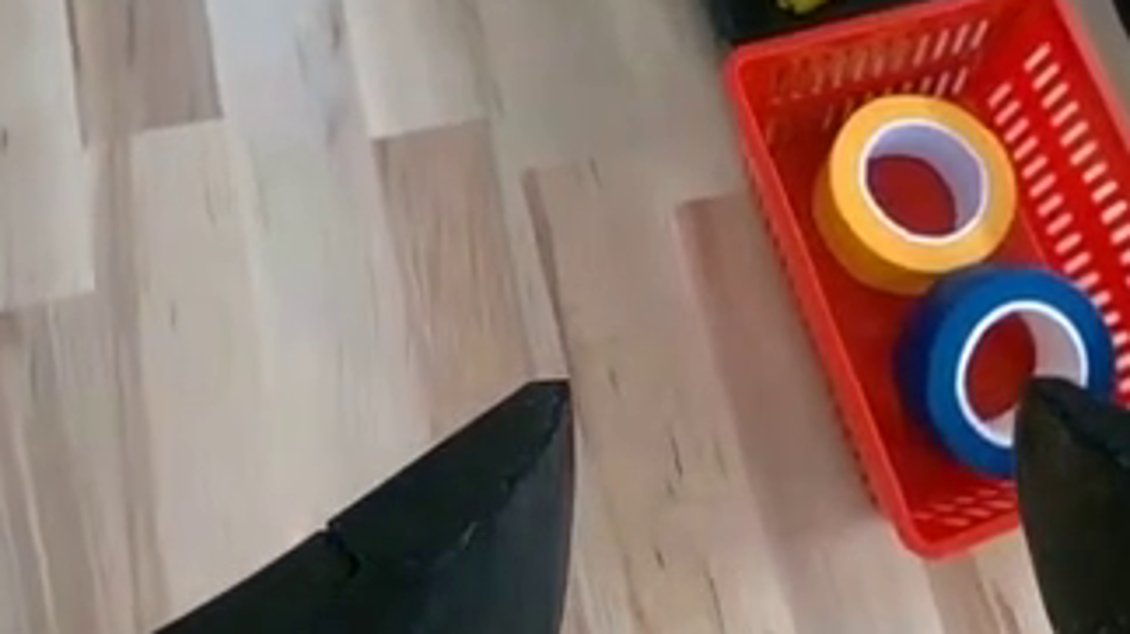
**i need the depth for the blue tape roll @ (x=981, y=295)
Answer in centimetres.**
32.9 cm.

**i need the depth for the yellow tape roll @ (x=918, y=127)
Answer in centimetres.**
36.9 cm.

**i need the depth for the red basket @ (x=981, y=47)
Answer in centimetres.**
37.7 cm.

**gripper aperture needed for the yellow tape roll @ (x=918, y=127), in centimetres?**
6.4 cm.

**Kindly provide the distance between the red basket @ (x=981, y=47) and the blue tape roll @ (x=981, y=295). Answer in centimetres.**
9.4 cm.

